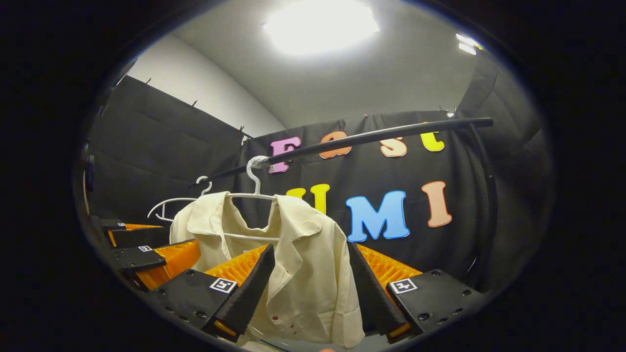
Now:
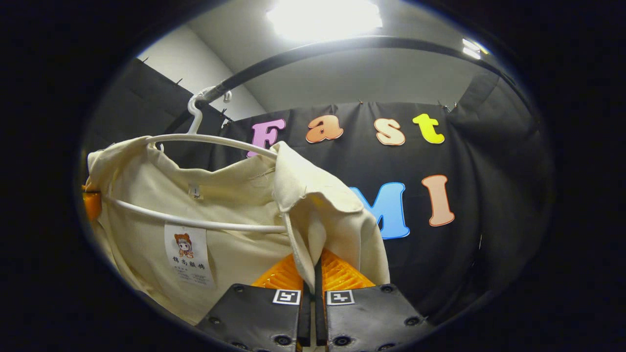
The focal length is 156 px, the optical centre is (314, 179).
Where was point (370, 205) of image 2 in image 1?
[376, 211]
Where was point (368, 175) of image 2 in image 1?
[374, 185]
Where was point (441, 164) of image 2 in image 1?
[440, 170]
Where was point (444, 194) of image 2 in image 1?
[442, 198]
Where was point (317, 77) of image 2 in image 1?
[324, 85]
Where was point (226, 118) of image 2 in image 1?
[244, 135]
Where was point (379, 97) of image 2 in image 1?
[384, 104]
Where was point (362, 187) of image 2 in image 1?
[368, 196]
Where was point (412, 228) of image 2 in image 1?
[412, 229]
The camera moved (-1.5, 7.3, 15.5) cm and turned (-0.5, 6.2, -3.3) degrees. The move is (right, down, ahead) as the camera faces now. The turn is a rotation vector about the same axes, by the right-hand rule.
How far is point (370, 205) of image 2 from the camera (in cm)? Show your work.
Same point in image 1: (376, 211)
Lens distortion: too large to triangulate
Depth by eye ≈ 66.8 cm
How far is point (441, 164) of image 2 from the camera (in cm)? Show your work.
Same point in image 1: (440, 170)
Lens distortion: too large to triangulate
Depth by eye ≈ 64.5 cm
